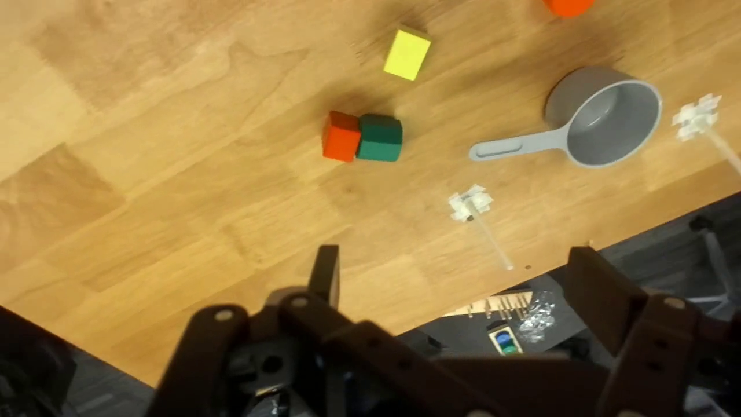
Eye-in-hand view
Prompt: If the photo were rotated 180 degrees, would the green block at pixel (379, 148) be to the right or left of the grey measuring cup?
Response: Right.

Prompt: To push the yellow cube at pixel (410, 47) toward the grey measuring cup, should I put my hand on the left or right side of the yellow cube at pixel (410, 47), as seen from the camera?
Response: Left.

